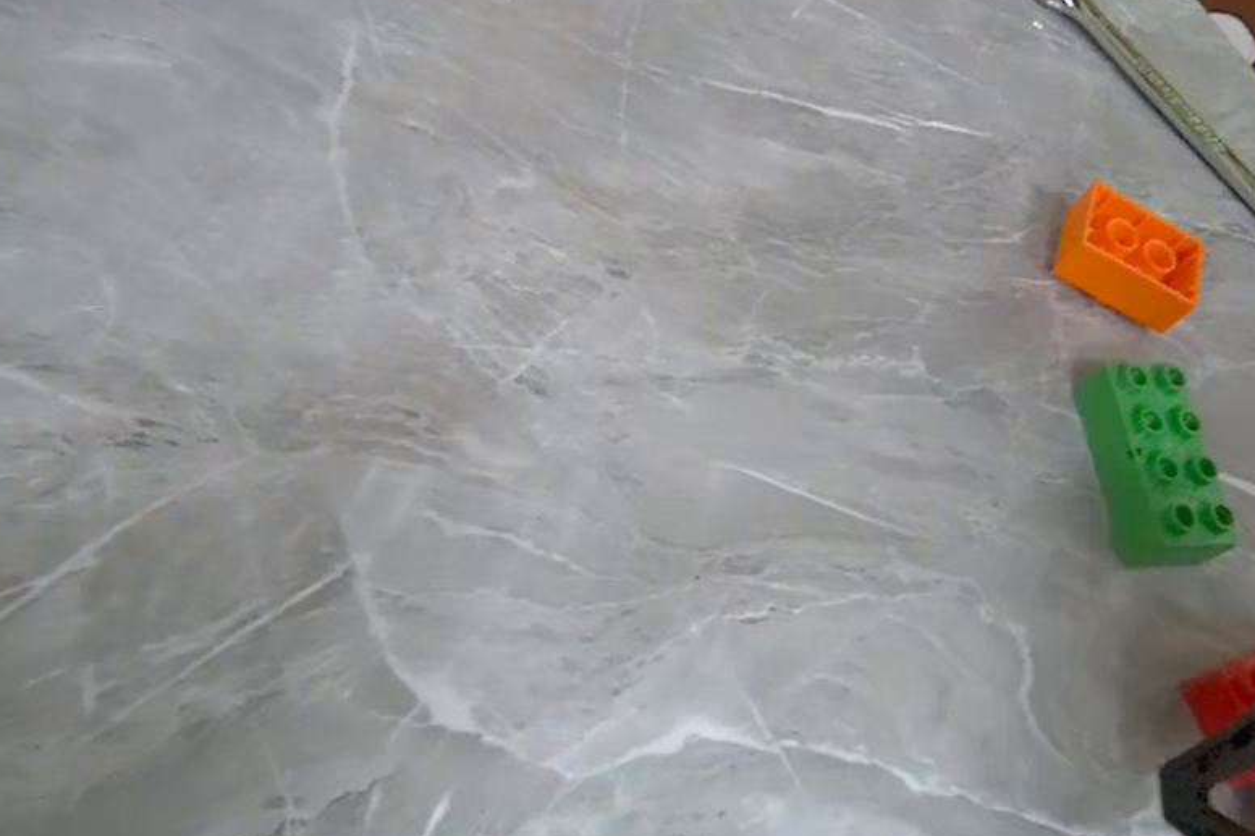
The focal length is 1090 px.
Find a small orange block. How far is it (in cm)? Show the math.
Pixel: (1124, 253)
Opposite edges: (1066, 221), (1198, 300)
Size in the image = √((1198 − 1066)² + (300 − 221)²) = 154 px
Physical size ≈ 5.8 cm
Distance from the camera = focal length × physical size ÷ size in the image = 1090 × 5.8 ÷ 154 = 41.1 cm
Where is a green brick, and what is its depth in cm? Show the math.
Pixel: (1145, 435)
Opposite edges: (1132, 364), (1180, 563)
Size in the image = √((1180 − 1132)² + (563 − 364)²) = 205 px
Physical size ≈ 6.6 cm
Distance from the camera = focal length × physical size ÷ size in the image = 1090 × 6.6 ÷ 205 = 35.1 cm
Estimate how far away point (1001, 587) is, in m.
0.35
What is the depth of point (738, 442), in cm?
34.0
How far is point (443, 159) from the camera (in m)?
0.35
